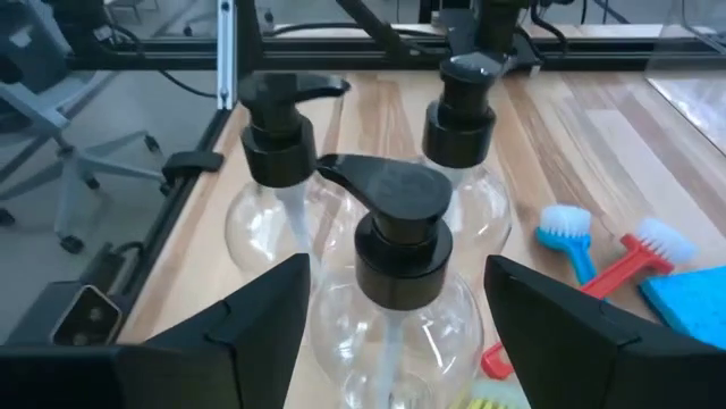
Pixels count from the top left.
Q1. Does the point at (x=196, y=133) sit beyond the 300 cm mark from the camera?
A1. No.

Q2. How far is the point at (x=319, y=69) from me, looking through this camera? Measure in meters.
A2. Approx. 0.519 m.

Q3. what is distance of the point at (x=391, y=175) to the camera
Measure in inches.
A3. Approx. 3.9 in.

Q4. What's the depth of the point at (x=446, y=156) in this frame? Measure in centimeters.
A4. Approx. 16.0 cm.

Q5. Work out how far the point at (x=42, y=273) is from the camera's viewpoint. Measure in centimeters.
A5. Approx. 118.2 cm.

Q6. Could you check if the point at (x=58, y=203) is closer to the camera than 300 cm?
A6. Yes.

